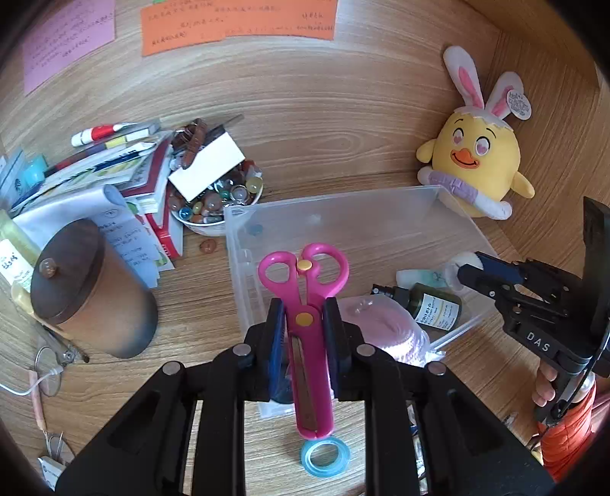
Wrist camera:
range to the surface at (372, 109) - 282 millimeters
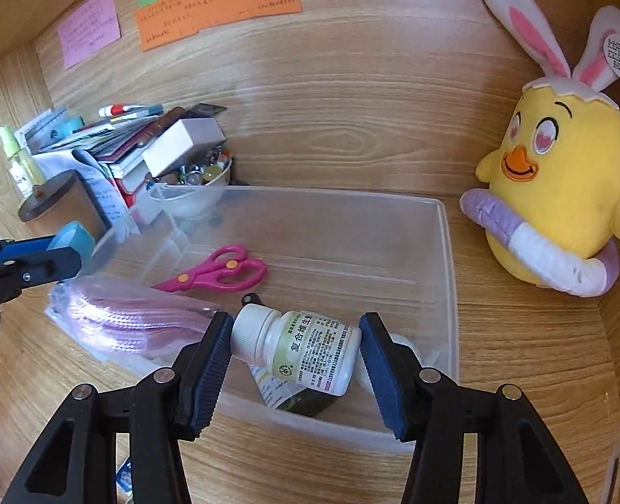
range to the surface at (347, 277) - 245 millimeters
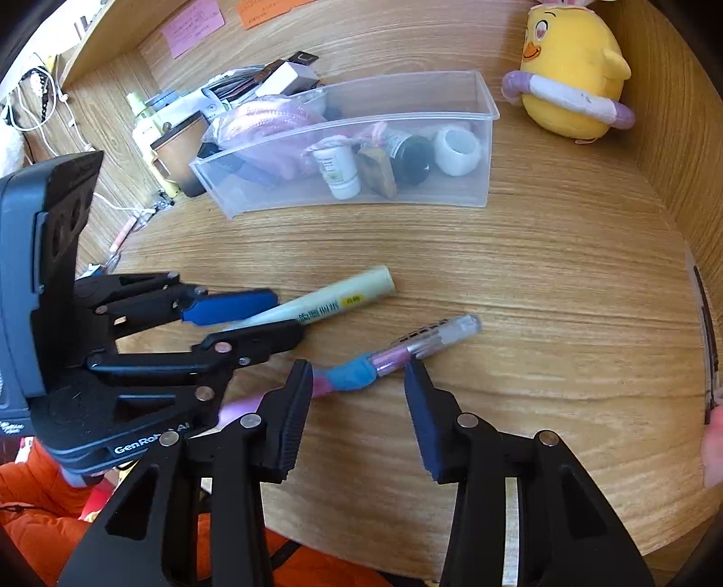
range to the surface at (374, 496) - 99 millimeters
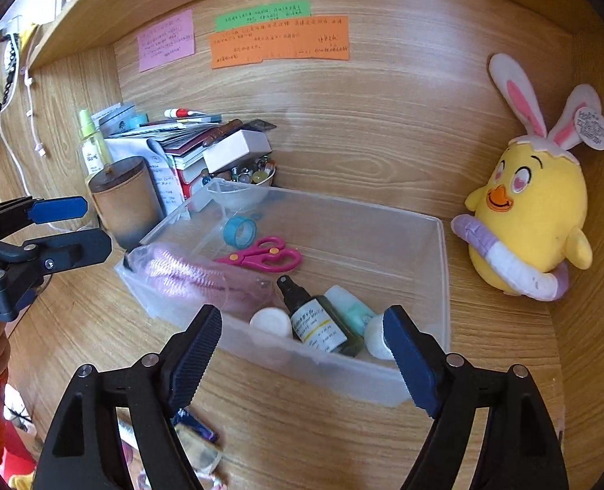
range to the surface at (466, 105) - 228 millimeters
